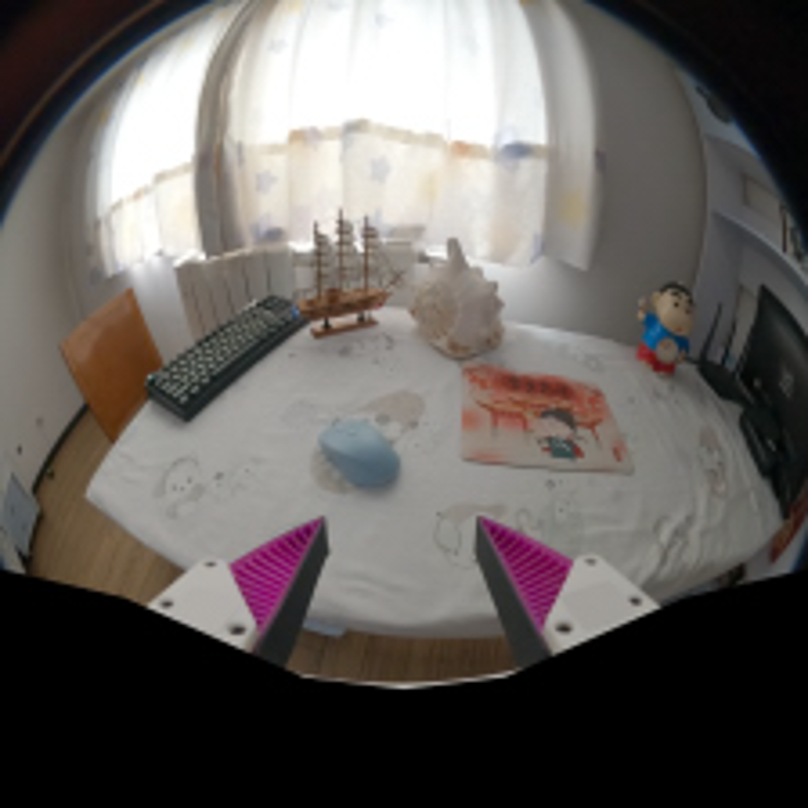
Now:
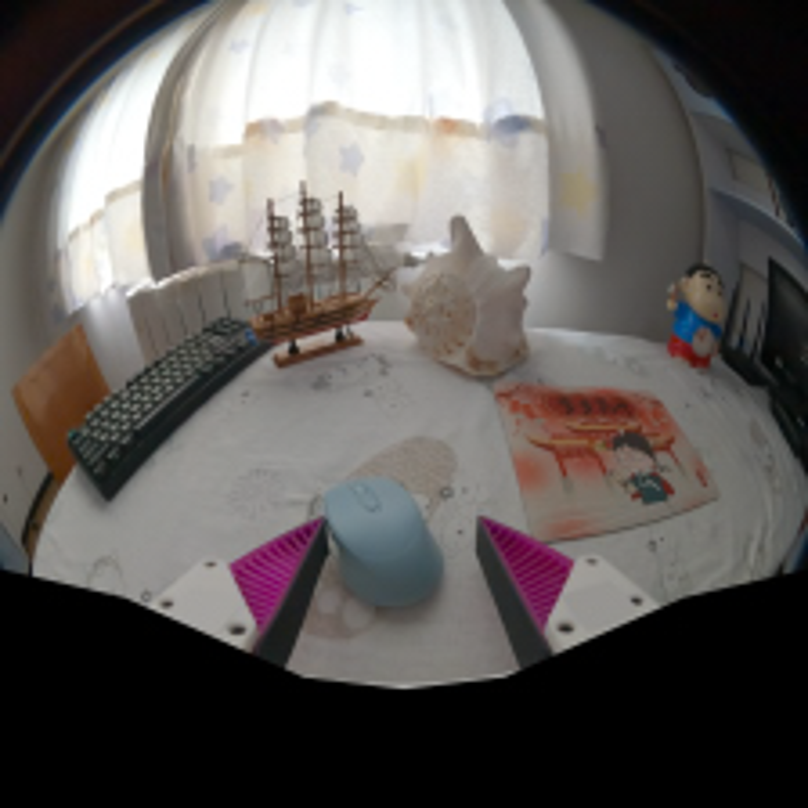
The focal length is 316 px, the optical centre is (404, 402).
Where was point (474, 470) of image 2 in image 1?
[434, 414]
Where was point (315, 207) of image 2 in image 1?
[348, 229]
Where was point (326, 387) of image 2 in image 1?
[348, 354]
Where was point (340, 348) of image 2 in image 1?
[361, 327]
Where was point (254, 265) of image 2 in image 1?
[302, 266]
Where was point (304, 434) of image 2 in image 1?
[332, 383]
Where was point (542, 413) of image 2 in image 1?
[493, 385]
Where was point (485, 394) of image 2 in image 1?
[455, 369]
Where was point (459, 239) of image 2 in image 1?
[452, 256]
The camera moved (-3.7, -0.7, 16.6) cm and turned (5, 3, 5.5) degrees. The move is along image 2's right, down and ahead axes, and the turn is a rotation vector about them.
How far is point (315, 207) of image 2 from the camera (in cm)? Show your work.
In image 1: (348, 229)
Lens distortion: too large to triangulate
Depth by eye ≈ 30.5 cm
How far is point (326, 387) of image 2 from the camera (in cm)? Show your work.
In image 1: (348, 354)
Lens distortion: small
Without the rotation = (348, 354) rotated by (-5, -3, -5.5) degrees = (328, 388)
Shift in x = 328 - 326 = 2 px, too small to triangulate
Depth by eye ≈ 35.8 cm
